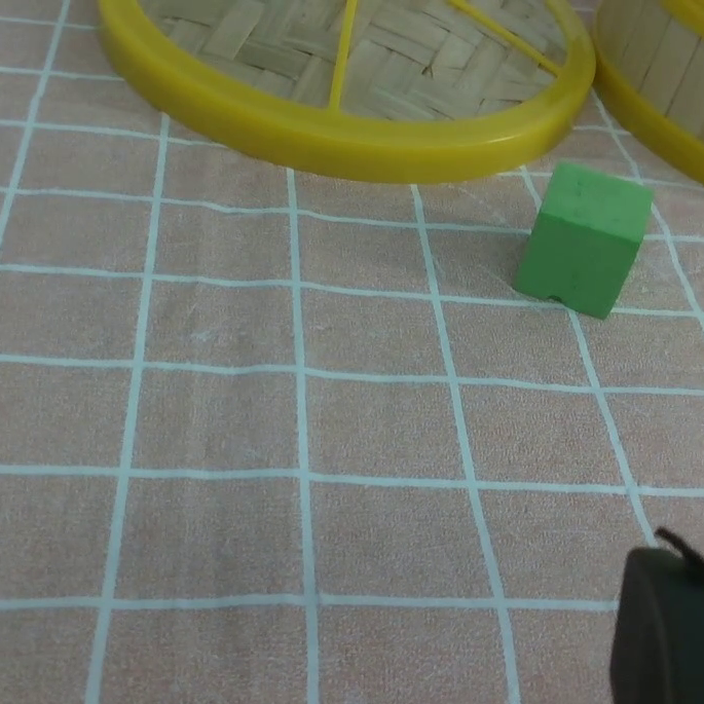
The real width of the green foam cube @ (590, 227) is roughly 3.3 centimeters.
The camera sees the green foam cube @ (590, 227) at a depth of 28.9 centimeters.
